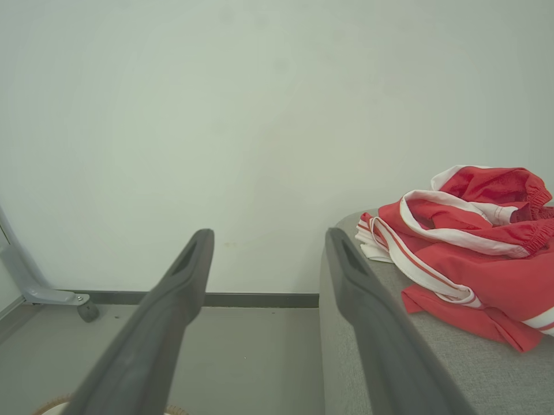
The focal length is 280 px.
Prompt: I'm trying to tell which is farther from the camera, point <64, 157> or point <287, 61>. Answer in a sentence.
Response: Of point <64, 157> and point <287, 61>, the more distant from the viewpoint is point <64, 157>.

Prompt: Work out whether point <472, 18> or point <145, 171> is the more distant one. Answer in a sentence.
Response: Of point <472, 18> and point <145, 171>, the one farther from the camera is point <145, 171>.

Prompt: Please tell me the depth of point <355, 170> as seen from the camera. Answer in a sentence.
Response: From where the picture was taken, point <355, 170> is about 61.1cm away.

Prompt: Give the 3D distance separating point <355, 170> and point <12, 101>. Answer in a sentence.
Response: The vector from point <355, 170> to point <12, 101> has a length of 77.6cm.

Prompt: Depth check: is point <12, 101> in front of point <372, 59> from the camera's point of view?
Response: no

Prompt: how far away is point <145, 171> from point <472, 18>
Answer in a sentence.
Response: Taking depth into account, point <472, 18> and point <145, 171> are 70.5cm apart.

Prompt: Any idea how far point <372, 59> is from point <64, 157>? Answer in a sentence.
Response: Point <372, 59> and point <64, 157> are 70.9cm apart.

